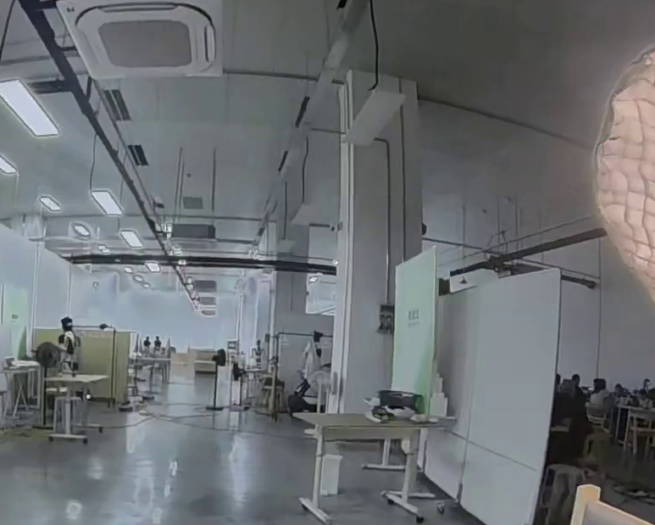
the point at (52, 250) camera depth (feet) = 22.0
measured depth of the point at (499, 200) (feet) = 24.3
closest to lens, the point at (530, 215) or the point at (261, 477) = point at (261, 477)
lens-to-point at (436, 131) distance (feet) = 24.1
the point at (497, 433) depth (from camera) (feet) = 10.4
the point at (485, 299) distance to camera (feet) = 12.0
